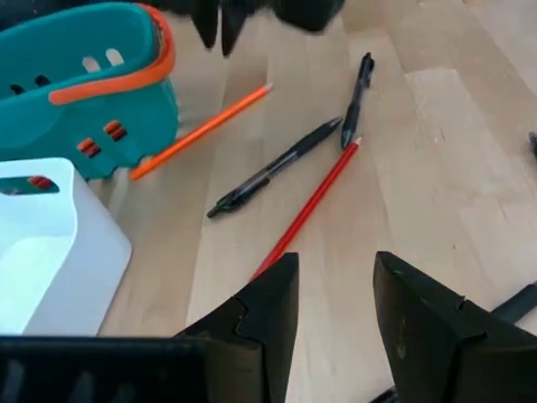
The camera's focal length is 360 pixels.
If you packed items into a bag while scanning the picture left to right, would the red pencil at (x=336, y=171) go in after the black pen at (x=233, y=200)?
A) no
B) yes
B
If the frame were rotated by two half-turns, where would the red pencil at (x=336, y=171) sit relative to the orange pencil at (x=139, y=172), right or left?
A) left
B) right
B
Hooking the teal basket at (x=59, y=88) and towing it leftward across the picture would take it which way, toward the centre or away from the centre?
A) toward the centre
B) away from the centre
B
If the gripper moved sideways into the orange pencil at (x=139, y=172), which side of the gripper, left or right, would trail behind the contact, as the camera sees it?
A) left
B) right
B
To push the teal basket at (x=59, y=88) off the nearer of the photo's left and right edges, which side of it do I poke, left or right?
A) right
B) left
A
